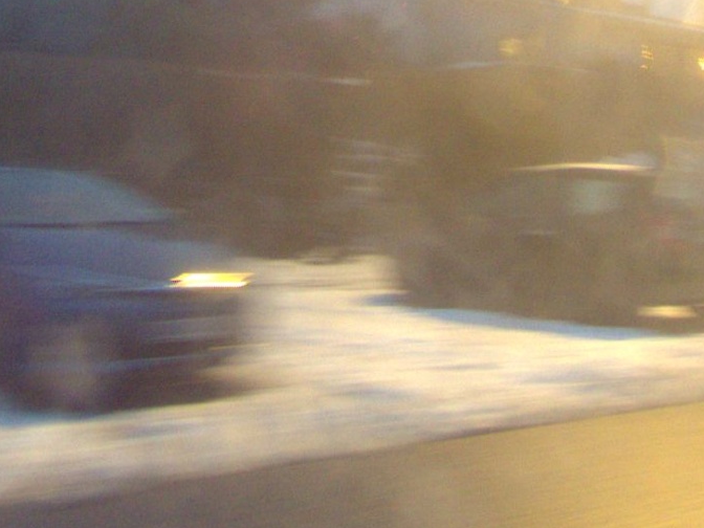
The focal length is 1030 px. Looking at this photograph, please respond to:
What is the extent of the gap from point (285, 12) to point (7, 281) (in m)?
13.5

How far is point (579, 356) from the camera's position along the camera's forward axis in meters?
7.47

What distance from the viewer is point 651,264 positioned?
9.56 meters

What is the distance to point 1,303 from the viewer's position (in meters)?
5.96

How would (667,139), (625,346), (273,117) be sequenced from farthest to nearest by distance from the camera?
(667,139) → (273,117) → (625,346)

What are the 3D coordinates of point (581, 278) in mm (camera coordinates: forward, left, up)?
(10021, -2057, -104)

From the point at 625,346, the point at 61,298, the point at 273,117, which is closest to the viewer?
the point at 61,298

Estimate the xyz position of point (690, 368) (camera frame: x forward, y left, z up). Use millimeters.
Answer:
(7503, -2224, -648)

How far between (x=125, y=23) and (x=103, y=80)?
1585 mm

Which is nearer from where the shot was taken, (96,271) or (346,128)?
(96,271)

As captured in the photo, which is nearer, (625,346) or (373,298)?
(625,346)

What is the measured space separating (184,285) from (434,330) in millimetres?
3045

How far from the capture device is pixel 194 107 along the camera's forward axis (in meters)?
12.1

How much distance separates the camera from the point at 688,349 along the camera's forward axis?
831 centimetres

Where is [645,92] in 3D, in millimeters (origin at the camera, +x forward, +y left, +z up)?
(24740, -6593, 3824)

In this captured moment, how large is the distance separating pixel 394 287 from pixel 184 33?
14.0ft

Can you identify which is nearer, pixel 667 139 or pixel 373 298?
pixel 373 298

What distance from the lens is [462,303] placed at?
10.6m

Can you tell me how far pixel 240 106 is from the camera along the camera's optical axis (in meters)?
12.5

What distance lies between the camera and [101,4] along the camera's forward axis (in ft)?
41.4

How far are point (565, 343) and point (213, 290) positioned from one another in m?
3.19

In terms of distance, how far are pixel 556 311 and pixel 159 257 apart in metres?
4.88

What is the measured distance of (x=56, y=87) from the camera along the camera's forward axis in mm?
11090
